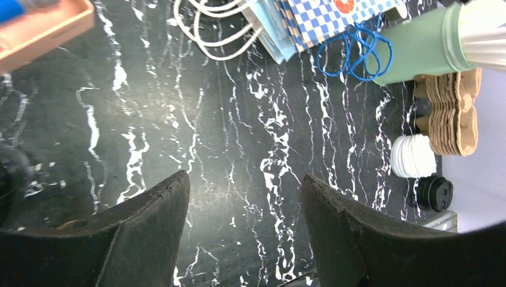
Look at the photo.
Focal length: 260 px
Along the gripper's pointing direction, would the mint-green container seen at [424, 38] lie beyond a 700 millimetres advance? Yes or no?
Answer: No.
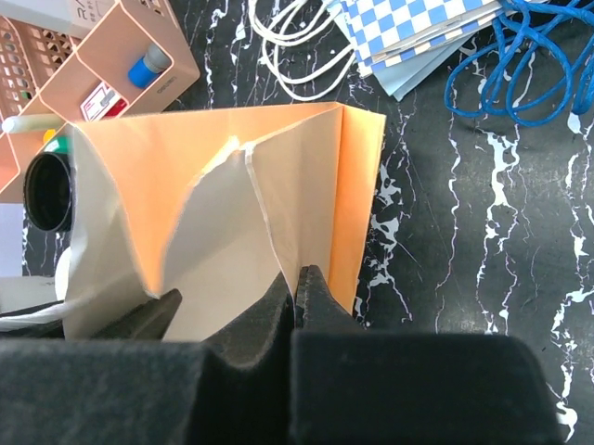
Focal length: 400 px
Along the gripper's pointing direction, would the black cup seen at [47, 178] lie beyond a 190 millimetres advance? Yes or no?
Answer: Yes.
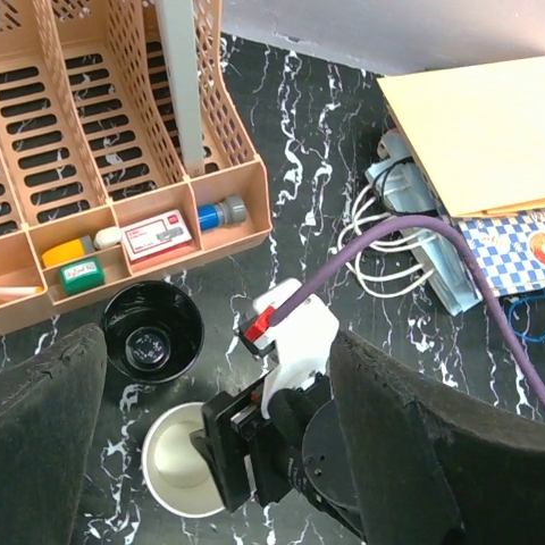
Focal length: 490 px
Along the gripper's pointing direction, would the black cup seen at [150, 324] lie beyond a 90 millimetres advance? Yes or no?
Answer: Yes.
